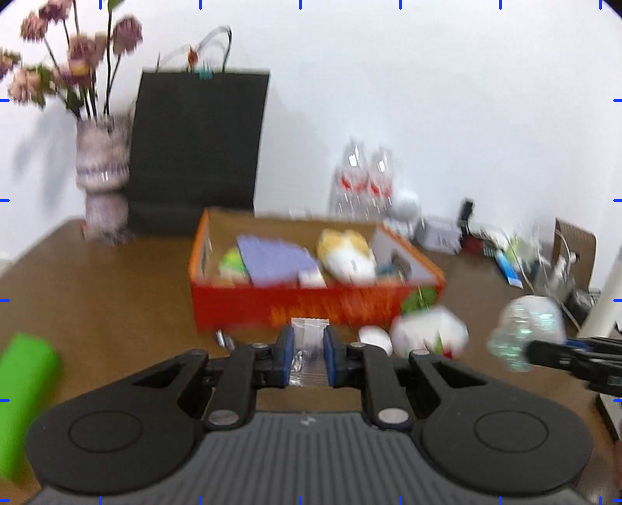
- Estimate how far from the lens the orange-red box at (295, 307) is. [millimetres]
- 317 millimeters
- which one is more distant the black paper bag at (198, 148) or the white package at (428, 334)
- The black paper bag
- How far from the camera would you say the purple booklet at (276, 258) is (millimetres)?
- 425 millimeters
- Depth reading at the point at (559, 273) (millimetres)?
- 488 millimeters
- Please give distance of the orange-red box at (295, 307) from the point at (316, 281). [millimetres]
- 86 millimeters
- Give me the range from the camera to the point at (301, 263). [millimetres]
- 409 millimeters
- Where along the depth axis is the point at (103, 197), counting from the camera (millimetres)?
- 458 millimeters
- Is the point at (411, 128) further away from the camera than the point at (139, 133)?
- Yep
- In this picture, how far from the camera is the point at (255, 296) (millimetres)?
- 296 millimeters
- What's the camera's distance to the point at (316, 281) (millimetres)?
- 396 millimeters
